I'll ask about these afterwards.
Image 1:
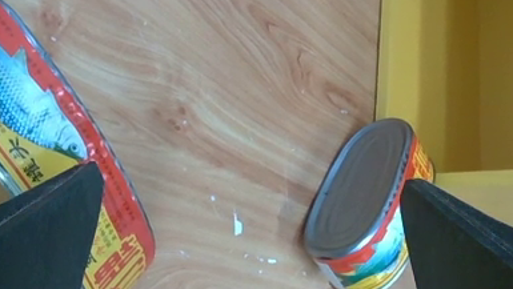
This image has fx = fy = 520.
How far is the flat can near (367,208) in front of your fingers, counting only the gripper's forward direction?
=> 106 mm
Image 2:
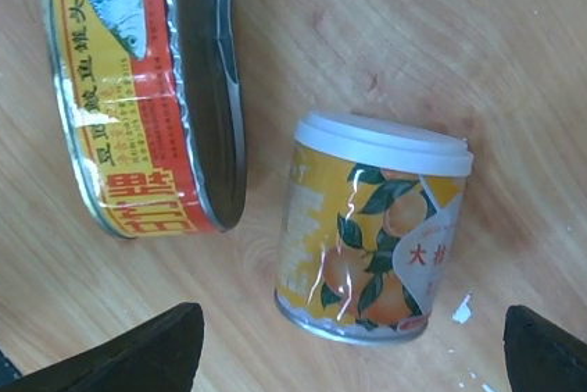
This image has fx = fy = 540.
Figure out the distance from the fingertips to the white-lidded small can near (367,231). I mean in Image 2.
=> 42 mm
